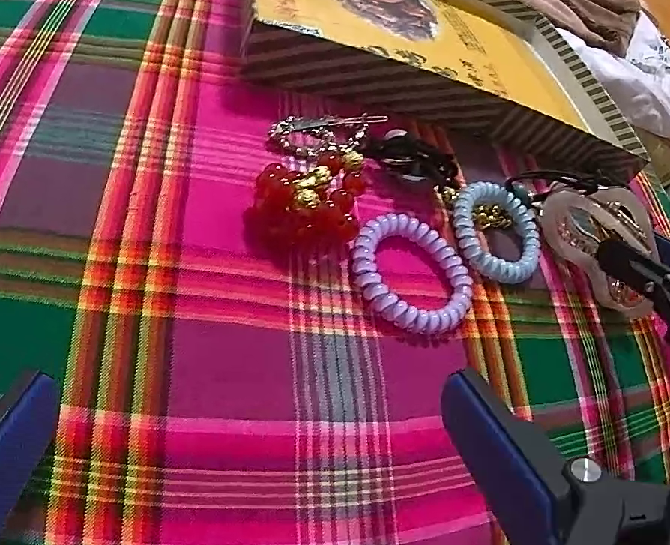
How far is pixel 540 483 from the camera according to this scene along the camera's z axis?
0.07 meters

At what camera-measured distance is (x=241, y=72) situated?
0.682 ft

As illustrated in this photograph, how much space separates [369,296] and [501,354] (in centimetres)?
6.7

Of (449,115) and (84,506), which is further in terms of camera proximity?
(449,115)

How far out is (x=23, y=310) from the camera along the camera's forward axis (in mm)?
118

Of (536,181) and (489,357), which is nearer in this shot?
(489,357)

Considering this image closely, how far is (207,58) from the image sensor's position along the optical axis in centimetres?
21.4

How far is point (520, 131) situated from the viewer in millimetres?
264

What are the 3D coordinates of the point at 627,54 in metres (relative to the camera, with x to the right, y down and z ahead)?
(0.882, -0.587, 1.026)

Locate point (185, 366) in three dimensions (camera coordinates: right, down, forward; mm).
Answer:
(-45, 29, 133)

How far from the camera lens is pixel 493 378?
0.18 metres

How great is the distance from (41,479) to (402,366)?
0.405 ft

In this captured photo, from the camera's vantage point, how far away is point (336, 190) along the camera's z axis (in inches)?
6.82

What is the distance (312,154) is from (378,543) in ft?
0.52

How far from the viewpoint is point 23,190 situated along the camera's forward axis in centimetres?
13.7

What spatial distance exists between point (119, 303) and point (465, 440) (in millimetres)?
109

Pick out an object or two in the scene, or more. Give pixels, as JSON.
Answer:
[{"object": "lilac tie", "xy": [365, 265]}]

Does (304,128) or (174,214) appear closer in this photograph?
(174,214)
